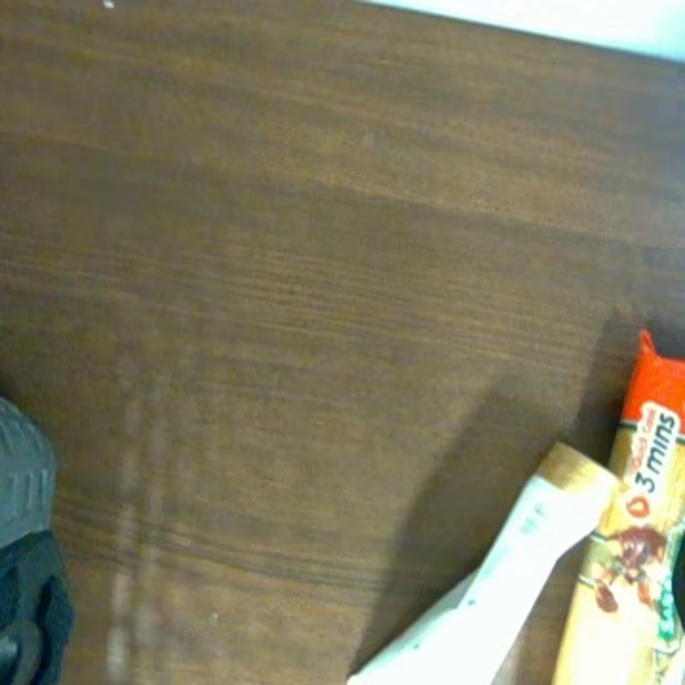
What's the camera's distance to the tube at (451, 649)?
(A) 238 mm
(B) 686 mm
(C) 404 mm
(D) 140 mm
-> C
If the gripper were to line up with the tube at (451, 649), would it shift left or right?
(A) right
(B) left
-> A
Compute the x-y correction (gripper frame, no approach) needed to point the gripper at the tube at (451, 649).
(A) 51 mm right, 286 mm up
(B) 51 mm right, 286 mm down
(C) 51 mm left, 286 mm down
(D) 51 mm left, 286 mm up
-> B
